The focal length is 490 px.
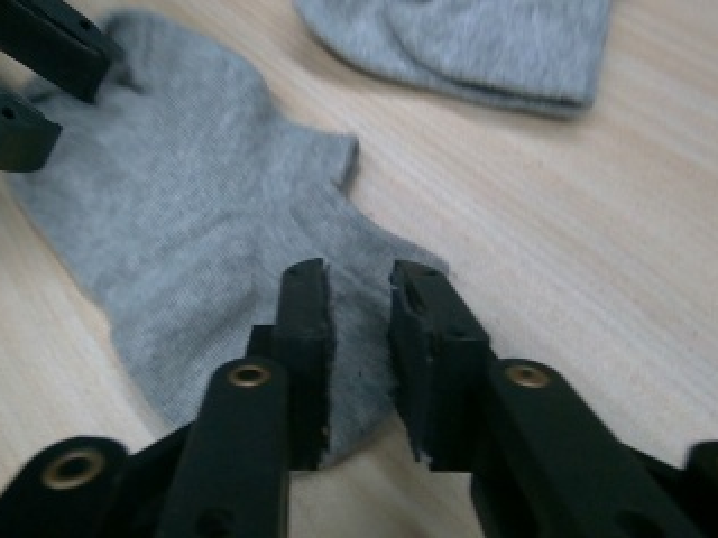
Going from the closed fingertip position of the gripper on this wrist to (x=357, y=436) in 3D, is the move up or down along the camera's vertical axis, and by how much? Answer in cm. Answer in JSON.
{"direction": "down", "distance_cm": 2.7}

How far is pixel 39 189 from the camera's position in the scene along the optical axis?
0.138m

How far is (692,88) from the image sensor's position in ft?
0.478

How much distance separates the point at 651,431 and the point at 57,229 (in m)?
0.160

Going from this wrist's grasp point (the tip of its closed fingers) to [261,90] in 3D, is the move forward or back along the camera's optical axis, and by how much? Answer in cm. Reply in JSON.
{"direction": "forward", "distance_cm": 1.9}

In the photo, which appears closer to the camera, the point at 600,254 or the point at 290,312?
the point at 290,312

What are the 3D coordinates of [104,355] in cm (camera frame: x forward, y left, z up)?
(12.3, 6.7, -2.3)

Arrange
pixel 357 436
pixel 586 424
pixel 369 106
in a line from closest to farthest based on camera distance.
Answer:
pixel 586 424
pixel 357 436
pixel 369 106

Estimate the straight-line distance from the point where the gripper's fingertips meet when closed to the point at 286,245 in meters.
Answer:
0.021

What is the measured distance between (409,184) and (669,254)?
2.62 inches

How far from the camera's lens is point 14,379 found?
121 mm

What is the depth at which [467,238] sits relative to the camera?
0.131 m

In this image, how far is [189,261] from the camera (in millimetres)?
111

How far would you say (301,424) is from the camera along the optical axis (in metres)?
0.074

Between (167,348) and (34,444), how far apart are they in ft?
0.167

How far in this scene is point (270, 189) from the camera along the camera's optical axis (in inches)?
4.86

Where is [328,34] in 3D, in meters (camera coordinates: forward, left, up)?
(0.148, 0.010, 0.072)

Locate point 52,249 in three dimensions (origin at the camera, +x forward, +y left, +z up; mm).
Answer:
(135, 90, 6)

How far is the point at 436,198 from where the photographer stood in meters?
0.136

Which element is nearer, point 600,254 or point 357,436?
point 357,436

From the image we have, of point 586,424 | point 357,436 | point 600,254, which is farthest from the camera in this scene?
point 600,254

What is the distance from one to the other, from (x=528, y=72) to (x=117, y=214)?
117 millimetres

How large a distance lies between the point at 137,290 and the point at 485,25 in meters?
0.122

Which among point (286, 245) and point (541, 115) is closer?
point (286, 245)

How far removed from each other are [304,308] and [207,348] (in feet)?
0.122

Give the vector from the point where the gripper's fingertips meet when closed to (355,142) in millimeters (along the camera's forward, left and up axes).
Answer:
(25, 0, 44)

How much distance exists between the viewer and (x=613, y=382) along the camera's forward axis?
0.380 ft
